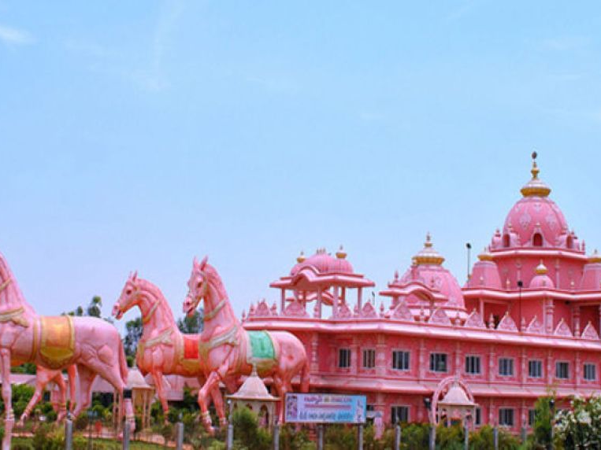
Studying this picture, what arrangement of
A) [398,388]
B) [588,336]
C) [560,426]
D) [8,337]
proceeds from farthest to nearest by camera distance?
[588,336] → [398,388] → [560,426] → [8,337]

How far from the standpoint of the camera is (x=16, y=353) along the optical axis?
24.2 metres

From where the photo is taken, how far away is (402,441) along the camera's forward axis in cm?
2569

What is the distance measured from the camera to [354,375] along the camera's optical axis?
35.2 metres

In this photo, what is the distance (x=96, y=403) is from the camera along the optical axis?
126 ft

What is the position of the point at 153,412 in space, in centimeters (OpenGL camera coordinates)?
(-507, -646, -3522)

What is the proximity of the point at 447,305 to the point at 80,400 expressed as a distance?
20.5m

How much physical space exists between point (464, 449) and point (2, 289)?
11930mm

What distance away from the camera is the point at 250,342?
31.2 meters

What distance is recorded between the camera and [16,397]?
40.8 m

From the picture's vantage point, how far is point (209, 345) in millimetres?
30343

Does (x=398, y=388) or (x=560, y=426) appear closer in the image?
(x=560, y=426)

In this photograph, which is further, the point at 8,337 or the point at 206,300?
the point at 206,300

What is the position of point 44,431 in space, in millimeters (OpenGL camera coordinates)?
(-5386, -4350, -21545)

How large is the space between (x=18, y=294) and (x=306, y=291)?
1638 centimetres

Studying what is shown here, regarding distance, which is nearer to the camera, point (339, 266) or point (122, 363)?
point (122, 363)

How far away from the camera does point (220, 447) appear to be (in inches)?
882

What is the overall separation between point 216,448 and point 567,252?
26970 mm

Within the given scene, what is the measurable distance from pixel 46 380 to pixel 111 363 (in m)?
2.98

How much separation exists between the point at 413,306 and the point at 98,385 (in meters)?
13.1

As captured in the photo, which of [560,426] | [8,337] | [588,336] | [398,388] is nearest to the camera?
[8,337]

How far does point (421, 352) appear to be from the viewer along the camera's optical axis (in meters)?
35.9

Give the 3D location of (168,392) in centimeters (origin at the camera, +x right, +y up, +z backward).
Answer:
(-499, -634, -3881)
